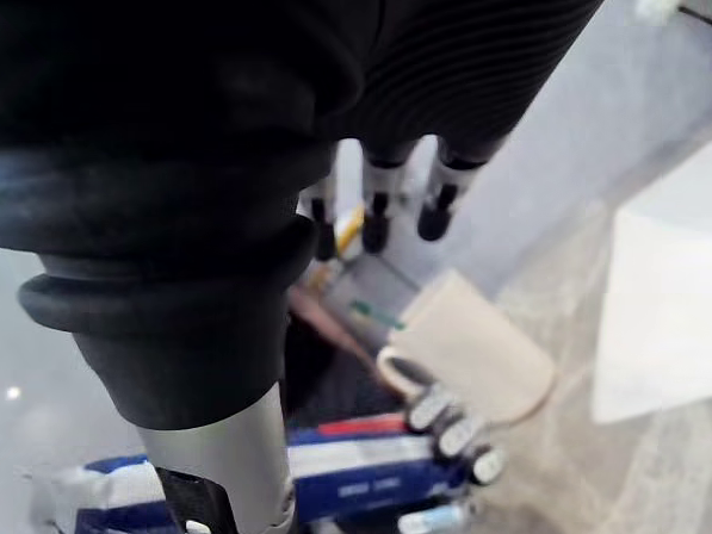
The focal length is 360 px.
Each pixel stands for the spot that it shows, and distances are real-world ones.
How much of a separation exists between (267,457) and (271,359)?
0.109ft

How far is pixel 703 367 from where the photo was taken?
0.242 metres

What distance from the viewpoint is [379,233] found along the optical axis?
0.164 meters

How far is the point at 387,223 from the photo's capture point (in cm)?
16.3

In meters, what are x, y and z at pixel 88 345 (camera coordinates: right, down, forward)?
(-0.052, 0.015, 0.068)

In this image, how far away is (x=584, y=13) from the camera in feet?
0.228

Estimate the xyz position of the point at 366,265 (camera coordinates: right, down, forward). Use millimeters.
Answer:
(23, -3, 846)

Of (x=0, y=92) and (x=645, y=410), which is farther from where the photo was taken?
(x=645, y=410)

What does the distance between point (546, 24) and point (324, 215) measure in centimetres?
9.8

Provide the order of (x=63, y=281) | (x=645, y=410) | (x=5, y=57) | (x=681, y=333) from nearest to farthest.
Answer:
(x=5, y=57) → (x=63, y=281) → (x=645, y=410) → (x=681, y=333)

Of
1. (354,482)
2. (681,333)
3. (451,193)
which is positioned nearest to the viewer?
(451,193)

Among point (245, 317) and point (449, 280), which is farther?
point (449, 280)

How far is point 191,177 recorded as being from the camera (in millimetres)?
52

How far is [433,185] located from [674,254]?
1.212 ft

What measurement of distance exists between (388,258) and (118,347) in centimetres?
74.5

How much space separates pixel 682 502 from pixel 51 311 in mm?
264

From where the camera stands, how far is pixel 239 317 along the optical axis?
0.224 feet

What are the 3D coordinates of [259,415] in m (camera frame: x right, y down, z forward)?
(-0.024, 0.036, 0.085)

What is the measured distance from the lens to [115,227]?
0.052 m

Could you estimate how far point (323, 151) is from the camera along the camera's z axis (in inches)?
2.55

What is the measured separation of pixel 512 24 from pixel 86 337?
9.6 centimetres

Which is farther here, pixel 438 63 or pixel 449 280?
pixel 449 280

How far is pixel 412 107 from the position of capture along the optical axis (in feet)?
0.286
